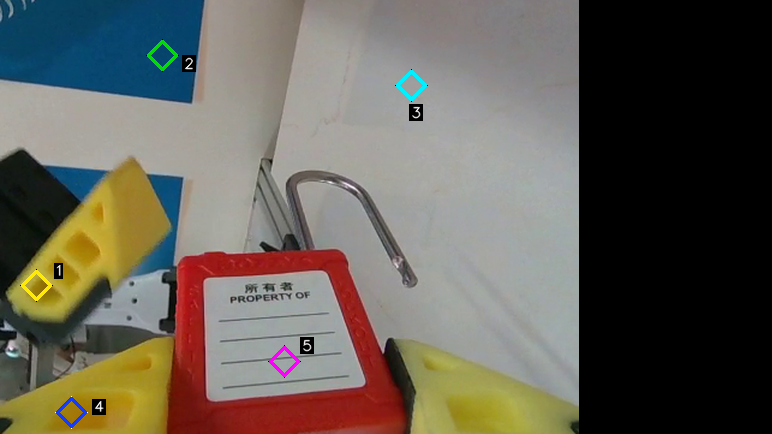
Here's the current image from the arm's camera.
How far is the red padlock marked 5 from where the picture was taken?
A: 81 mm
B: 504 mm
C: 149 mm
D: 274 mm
A
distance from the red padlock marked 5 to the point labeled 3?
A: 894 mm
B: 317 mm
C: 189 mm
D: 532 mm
B
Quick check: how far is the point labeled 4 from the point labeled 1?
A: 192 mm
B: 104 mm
B
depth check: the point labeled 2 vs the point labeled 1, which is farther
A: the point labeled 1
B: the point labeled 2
B
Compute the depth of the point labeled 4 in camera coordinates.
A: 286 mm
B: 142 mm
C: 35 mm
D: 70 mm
D
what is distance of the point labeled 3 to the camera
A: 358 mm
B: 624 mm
A
